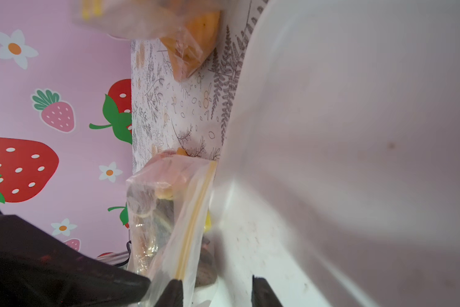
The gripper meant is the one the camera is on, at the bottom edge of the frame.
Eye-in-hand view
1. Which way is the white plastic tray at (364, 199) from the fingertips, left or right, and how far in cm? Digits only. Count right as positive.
5.3
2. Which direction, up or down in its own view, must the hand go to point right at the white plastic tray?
up
